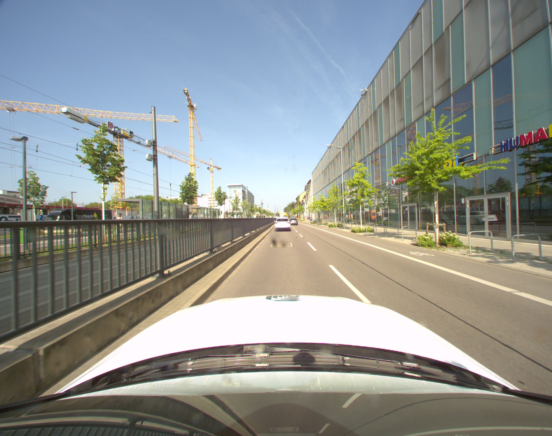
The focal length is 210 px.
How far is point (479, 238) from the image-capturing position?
37.4 feet

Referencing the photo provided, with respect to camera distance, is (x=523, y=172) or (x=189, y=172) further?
(x=189, y=172)

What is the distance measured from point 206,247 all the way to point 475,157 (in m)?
15.3

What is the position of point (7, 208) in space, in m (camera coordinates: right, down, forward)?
(-44.65, -1.42, 33.81)

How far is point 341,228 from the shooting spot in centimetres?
2503

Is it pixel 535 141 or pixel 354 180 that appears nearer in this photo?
pixel 535 141

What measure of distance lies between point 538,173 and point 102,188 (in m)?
22.4

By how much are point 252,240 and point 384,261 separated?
7.28 m

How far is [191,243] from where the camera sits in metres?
4.82

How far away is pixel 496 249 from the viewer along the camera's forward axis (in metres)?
8.32

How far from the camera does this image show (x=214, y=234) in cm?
643

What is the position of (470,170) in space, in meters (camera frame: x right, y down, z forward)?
(8.14, -1.94, 8.80)

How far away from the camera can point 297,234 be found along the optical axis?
1840 cm

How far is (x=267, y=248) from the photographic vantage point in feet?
32.8

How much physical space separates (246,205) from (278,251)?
4244 cm

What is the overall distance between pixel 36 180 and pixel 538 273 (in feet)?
114

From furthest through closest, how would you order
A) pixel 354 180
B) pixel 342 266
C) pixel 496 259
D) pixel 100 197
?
pixel 354 180
pixel 100 197
pixel 496 259
pixel 342 266

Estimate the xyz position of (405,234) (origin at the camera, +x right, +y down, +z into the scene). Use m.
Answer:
(9.38, 1.29, 15.43)

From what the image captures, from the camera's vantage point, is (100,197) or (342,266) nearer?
(342,266)

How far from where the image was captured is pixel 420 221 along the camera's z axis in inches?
664

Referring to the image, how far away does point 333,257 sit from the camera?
7.72 m

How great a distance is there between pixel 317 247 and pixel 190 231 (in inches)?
266

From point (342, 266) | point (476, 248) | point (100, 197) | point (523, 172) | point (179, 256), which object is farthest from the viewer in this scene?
point (523, 172)
